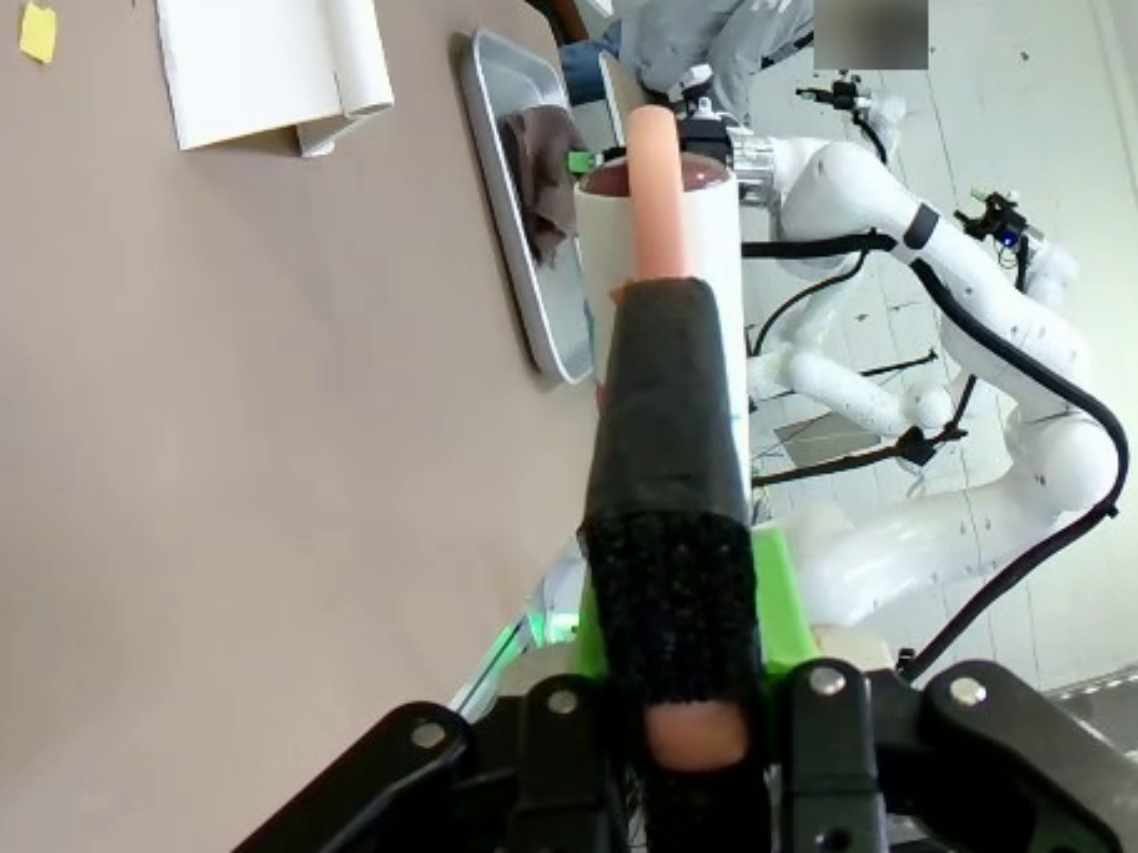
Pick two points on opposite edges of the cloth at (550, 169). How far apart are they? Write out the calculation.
Physical size ≈ 15.1 cm
Opposite edges: (533, 109), (569, 236)
Size in pixels = √((569 - 533)² + (236 - 109)²) = 132 px
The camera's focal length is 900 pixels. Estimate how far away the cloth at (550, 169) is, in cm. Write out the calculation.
Depth = focal length × physical size / size in pixels = 900 × 15.1 / 132 = 103.0 cm
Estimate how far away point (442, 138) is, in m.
0.739
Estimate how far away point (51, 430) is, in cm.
27.8
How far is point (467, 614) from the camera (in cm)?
59.8
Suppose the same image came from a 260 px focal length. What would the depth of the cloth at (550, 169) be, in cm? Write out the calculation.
Depth = focal length × physical size / size in pixels = 260 × 15.1 / 132 = 29.7 cm
